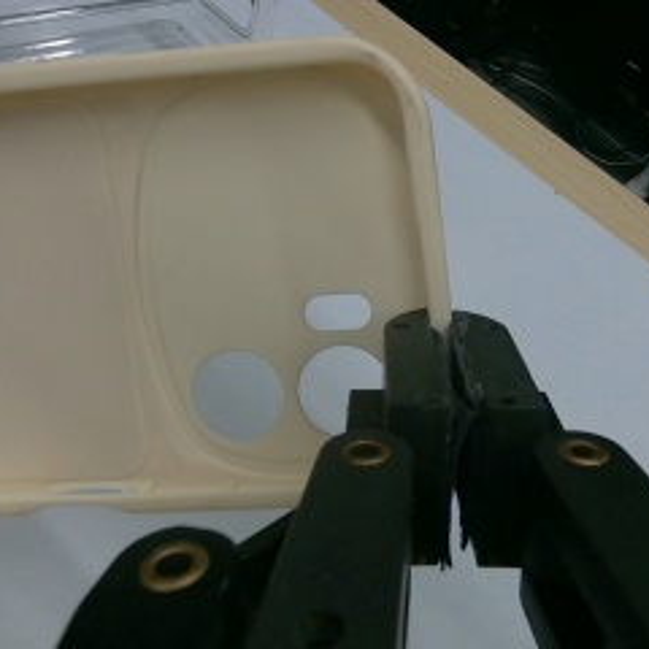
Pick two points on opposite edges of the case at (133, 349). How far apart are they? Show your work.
Real size ≈ 7.2 cm
Opposite edges: (124, 58), (138, 509)
Apparent size = √((138 - 124)² + (509 - 58)²) = 451 px
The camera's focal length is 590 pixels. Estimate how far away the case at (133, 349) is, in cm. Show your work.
Distance from the camera = focal length · real size / apparent size = 590 · 7.2 / 451 = 9.4 cm
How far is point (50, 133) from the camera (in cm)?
8.9
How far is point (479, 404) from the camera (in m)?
0.074
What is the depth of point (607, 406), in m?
0.286
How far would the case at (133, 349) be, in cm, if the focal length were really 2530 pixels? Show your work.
Distance from the camera = focal length · real size / apparent size = 2530 · 7.2 / 451 = 40.4 cm
